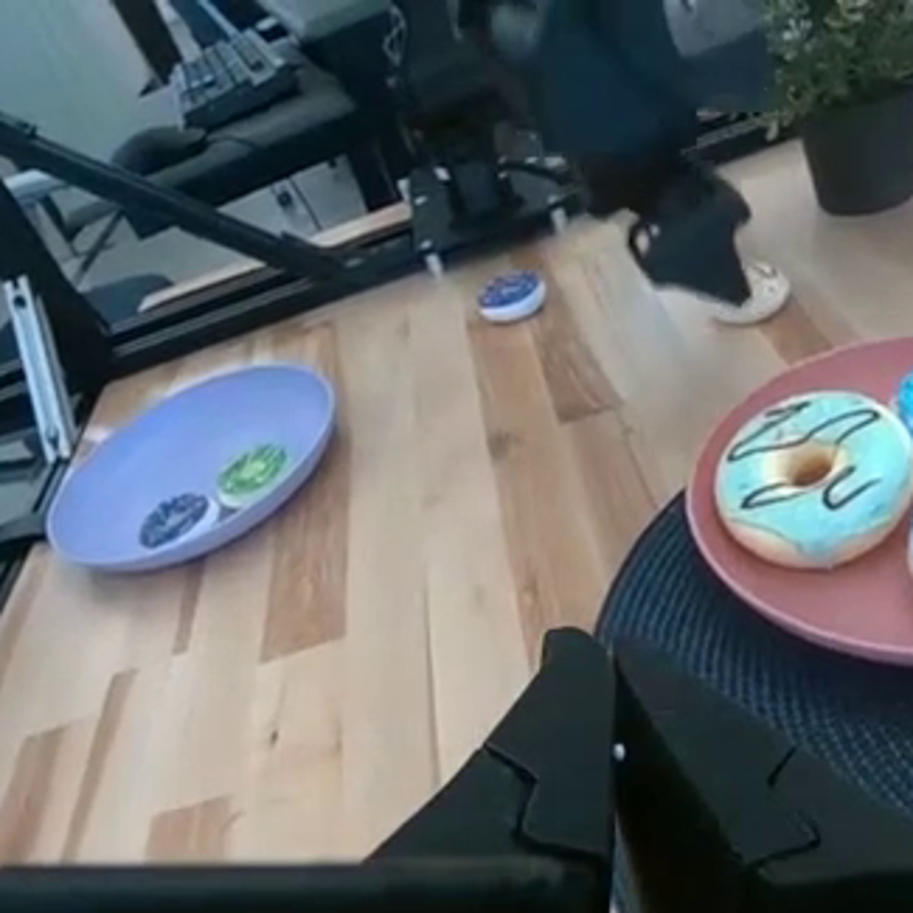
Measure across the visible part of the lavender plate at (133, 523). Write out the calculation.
True size ≈ 18.9 cm
Edges: (60, 552), (330, 391)
Size in pixels = √((330 − 60)² + (552 − 391)²) = 314 px
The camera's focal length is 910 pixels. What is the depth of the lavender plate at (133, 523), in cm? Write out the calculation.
Depth = focal length × true size / size in pixels = 910 × 18.9 / 314 = 54.8 cm
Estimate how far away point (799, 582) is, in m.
0.361
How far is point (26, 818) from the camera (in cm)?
41.0
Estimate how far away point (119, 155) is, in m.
0.991
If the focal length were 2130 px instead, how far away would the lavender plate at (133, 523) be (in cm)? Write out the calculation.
Depth = focal length × true size / size in pixels = 2130 × 18.9 / 314 = 128.2 cm
